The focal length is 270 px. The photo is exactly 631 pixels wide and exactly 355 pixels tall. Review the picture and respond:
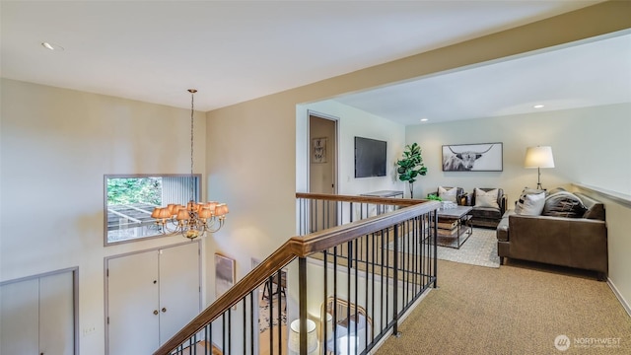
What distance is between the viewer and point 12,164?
3375 mm

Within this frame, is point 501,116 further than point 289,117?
Yes

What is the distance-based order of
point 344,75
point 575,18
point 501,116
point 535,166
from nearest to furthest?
point 575,18
point 344,75
point 535,166
point 501,116

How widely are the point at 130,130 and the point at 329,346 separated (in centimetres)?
458

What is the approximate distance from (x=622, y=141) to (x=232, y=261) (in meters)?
7.71

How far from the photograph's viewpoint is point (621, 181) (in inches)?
203

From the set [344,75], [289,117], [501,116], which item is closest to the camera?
[344,75]

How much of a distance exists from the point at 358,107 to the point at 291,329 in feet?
13.4

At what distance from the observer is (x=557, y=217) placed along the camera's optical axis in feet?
11.0

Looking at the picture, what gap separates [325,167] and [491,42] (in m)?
3.48

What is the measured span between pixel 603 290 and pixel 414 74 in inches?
117

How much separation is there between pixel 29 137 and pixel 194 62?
258 cm

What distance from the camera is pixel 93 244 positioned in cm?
404

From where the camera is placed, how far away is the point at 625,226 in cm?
252

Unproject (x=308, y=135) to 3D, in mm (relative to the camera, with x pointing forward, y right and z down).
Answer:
(4082, -113, -639)

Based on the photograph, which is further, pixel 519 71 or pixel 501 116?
pixel 501 116

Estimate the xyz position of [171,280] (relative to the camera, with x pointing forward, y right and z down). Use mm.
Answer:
(4859, -2621, 1869)

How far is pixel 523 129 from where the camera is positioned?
6070 mm

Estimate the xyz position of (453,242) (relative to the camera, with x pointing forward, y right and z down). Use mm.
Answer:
(4676, 2401, 1128)

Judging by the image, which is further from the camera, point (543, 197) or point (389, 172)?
point (389, 172)

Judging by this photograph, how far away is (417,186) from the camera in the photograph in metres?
7.50

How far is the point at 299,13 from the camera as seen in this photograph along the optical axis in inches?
79.5

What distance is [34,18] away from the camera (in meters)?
2.07
